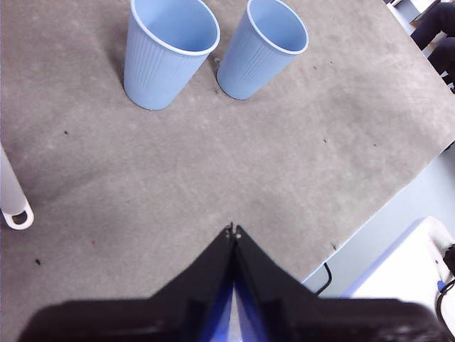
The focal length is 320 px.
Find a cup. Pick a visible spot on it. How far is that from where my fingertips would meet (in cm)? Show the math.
Where the fingertips would meet: at (232, 236), depth ≈ 13.3 cm
Cup: at (269, 48), depth ≈ 34.8 cm
Ahead = object depth - fingertip depth = 34.8 - 13.3 = 21.5 cm
Right of the fingertips ≈ 3.9 cm
Down from the fingertips ≈ -15.9 cm
Straight-line distance = √(ahead² + right² + down²) = √(21.5² + 3.9² + (-15.9)²) = 27.0 cm
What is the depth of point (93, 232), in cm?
28.7
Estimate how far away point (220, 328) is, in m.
0.10
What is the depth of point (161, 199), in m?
0.33
